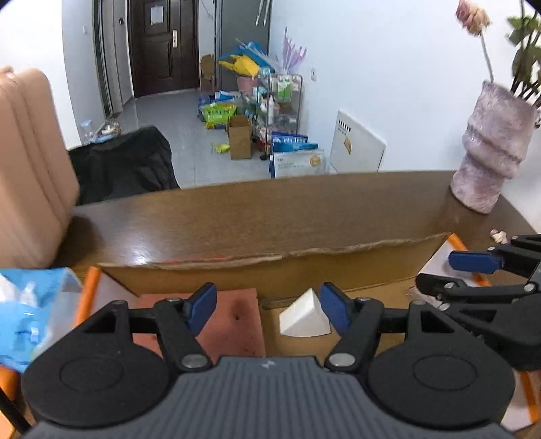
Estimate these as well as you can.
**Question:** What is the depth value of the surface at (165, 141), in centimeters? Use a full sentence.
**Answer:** Looking through the camera, the surface at (165, 141) is about 81.8cm away.

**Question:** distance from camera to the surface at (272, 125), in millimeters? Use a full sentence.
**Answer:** The z-distance from the camera to the surface at (272, 125) is 1764mm.

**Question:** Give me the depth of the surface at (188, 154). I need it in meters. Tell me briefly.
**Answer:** The depth of the surface at (188, 154) is 1.987m.

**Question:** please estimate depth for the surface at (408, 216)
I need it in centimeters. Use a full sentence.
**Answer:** The estimated depth of the surface at (408, 216) from the camera is 33.6cm.

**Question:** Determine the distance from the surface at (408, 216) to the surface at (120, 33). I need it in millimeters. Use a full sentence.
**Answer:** Measured point to point, the surface at (408, 216) and the surface at (120, 33) are 4378mm apart.

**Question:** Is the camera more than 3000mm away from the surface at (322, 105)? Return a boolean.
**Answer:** False

